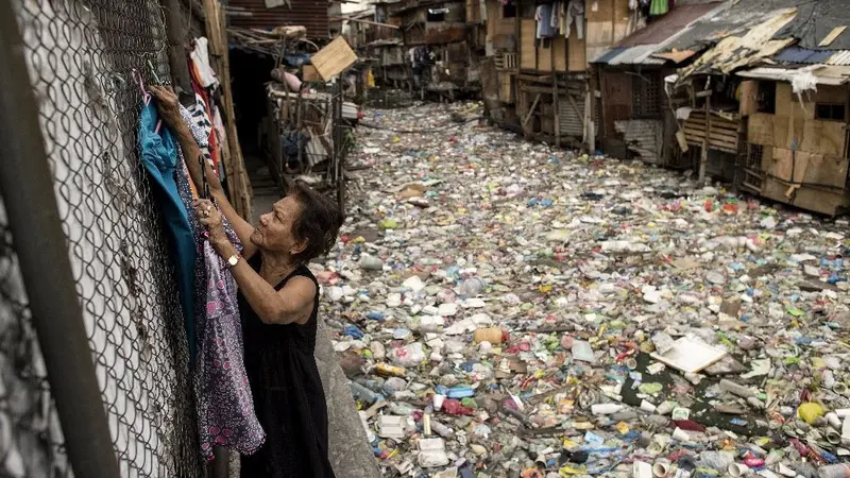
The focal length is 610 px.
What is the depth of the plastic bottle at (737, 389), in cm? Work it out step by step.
Edges: (719, 382), (755, 396)
True span ~ 31.0 cm
Span in pixels = sqrt((755 - 719)**2 + (396 - 382)**2) = 39 px
Depth = focal length * true span / span in pixels = 610 * 31.0 / 39 = 484.9 cm
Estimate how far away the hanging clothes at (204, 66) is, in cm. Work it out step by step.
Edges: (196, 38), (209, 87)
True span ~ 37.4 cm
Span in pixels = sqrt((209 - 196)**2 + (87 - 38)**2) = 51 px
Depth = focal length * true span / span in pixels = 610 * 37.4 / 51 = 447.3 cm
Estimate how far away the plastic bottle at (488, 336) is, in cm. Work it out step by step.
Edges: (473, 335), (506, 335)
True span ~ 32.1 cm
Span in pixels = 506 - 473 = 33 px
Depth = focal length * true span / span in pixels = 610 * 32.1 / 33 = 593.4 cm
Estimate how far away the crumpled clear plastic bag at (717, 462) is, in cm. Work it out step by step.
Edges: (698, 456), (733, 462)
True span ~ 23.7 cm
Span in pixels = sqrt((733 - 698)**2 + (462 - 456)**2) = 36 px
Depth = focal length * true span / span in pixels = 610 * 23.7 / 36 = 401.6 cm
